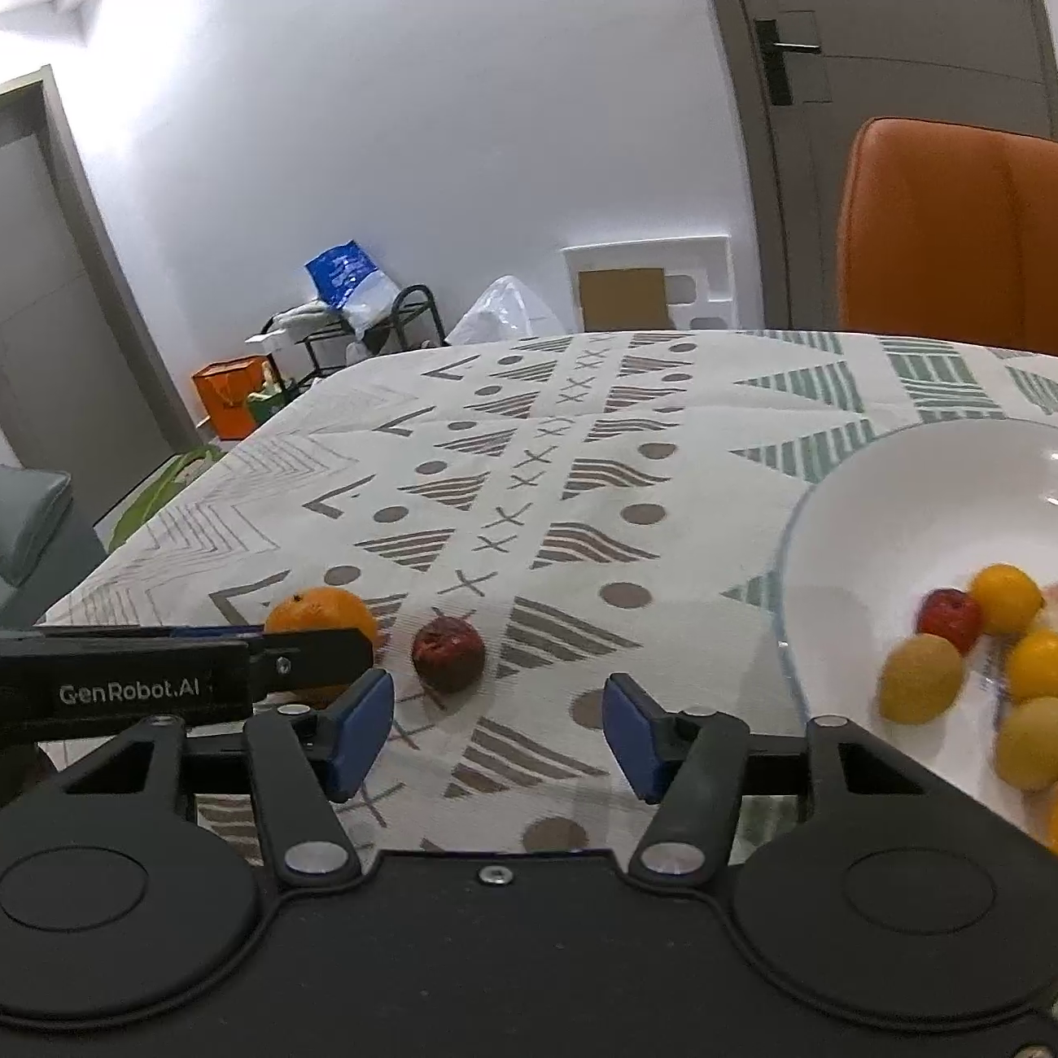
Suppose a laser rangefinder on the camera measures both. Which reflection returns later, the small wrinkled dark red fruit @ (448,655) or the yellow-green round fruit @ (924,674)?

the small wrinkled dark red fruit

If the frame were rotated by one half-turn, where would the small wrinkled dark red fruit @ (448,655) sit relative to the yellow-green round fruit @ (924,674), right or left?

right

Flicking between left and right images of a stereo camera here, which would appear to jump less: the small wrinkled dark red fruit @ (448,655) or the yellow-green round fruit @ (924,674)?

the small wrinkled dark red fruit

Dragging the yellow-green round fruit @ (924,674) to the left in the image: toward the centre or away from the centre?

toward the centre

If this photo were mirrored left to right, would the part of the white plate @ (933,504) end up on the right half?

no

